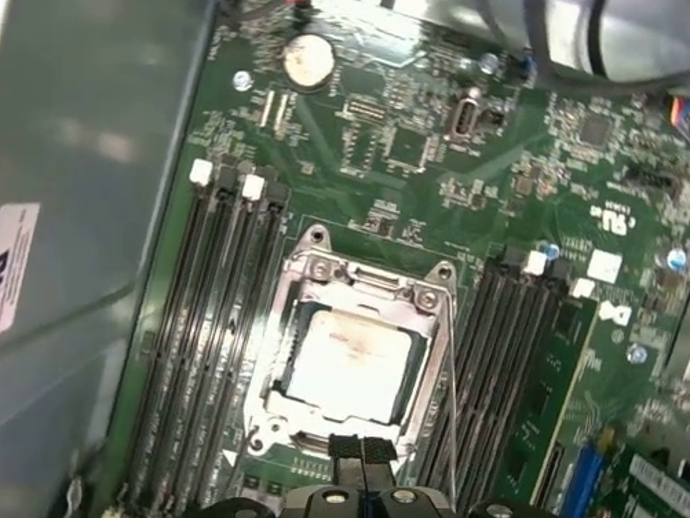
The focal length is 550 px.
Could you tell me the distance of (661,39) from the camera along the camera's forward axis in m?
0.244

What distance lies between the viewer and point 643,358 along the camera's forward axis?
243 millimetres

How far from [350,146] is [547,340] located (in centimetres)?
11.7

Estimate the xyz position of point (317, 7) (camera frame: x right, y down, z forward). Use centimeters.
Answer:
(-1.1, -10.3, 22.0)

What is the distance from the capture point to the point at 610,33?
24.1cm

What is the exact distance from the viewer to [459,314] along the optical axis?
0.778ft

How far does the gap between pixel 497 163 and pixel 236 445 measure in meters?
0.167

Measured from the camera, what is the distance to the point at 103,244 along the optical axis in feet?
0.569

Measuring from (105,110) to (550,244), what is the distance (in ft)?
0.594

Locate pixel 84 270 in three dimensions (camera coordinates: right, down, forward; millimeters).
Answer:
(-79, 4, 162)

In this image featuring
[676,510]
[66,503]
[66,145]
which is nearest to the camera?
[66,145]

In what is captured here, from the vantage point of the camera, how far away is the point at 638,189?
23.7cm

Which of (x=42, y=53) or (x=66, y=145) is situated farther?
(x=66, y=145)

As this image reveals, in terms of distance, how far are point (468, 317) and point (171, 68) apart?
0.509ft

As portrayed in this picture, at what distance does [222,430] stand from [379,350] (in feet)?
0.251

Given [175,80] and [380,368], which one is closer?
[175,80]

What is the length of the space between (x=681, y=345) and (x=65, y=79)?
0.833 feet

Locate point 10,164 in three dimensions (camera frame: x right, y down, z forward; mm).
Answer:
(-67, -19, 106)

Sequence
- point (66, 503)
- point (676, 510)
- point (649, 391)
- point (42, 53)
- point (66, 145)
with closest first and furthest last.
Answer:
point (42, 53) < point (66, 145) < point (676, 510) < point (66, 503) < point (649, 391)

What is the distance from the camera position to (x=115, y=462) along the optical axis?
0.235 meters

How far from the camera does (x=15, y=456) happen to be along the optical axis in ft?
0.502

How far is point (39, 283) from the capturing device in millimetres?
134

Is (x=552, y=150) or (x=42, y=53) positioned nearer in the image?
(x=42, y=53)
